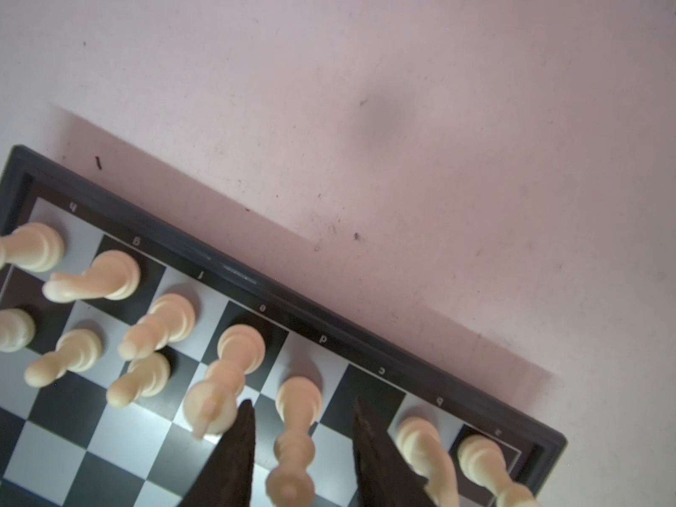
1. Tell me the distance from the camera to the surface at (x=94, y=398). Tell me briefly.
Its depth is about 10.5 centimeters.
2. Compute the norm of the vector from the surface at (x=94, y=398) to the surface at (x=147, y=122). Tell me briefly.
My estimate is 11.3 centimeters.
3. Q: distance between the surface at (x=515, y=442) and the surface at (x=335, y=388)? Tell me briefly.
Somewhere around 8.0 centimeters.
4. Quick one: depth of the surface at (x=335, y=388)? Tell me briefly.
Estimated at 11.9 centimeters.
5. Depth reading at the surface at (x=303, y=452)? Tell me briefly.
8.4 centimeters or so.
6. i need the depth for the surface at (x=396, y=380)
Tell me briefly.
Somewhere near 12.2 centimeters.
